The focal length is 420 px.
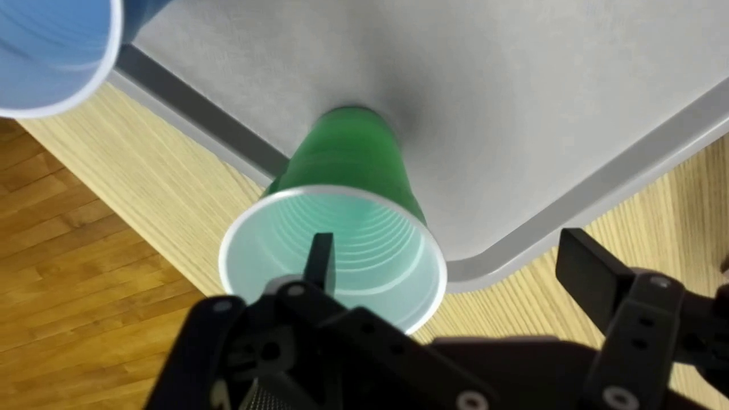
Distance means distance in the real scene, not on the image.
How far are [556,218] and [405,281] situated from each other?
0.458 feet

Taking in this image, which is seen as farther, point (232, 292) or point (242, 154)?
point (242, 154)

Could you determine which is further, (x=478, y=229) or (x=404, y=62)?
(x=478, y=229)

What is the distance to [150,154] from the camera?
0.280 meters

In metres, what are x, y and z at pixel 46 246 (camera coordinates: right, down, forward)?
(-1.026, 0.149, 1.325)

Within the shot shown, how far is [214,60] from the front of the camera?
240 millimetres

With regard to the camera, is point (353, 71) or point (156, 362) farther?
point (156, 362)

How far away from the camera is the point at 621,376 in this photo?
7.5 centimetres

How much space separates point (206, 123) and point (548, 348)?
0.224 m

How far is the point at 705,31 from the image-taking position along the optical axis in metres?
0.222

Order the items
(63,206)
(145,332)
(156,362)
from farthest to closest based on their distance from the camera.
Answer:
(156,362), (145,332), (63,206)

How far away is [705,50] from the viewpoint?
228 mm

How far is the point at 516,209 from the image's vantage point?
0.291 m

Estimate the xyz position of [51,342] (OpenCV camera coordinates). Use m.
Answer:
(-1.224, 0.550, 1.606)

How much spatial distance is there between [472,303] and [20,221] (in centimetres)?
147.6

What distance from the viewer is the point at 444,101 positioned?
0.249 m

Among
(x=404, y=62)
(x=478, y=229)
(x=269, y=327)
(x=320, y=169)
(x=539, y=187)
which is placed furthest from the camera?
(x=478, y=229)

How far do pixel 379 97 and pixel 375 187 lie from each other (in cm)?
11.1

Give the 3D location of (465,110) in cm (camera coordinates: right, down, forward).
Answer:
(5.9, -5.4, 25.1)

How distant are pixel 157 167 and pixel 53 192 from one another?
1199 mm

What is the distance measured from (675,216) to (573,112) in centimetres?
12.0

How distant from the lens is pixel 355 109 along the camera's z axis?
250mm

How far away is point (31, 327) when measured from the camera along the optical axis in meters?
1.561
